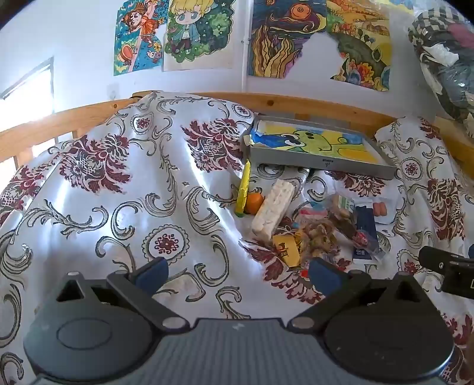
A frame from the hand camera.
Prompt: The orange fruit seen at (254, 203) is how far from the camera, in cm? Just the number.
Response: 37.3

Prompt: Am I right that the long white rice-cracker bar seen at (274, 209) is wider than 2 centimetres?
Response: Yes.

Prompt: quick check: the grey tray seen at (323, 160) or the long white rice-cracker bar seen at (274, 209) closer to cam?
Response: long white rice-cracker bar

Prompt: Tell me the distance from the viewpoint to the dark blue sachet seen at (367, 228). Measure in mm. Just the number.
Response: 322

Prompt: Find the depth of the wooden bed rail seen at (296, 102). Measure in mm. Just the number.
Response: 624

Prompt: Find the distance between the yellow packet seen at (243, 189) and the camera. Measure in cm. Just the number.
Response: 35.3

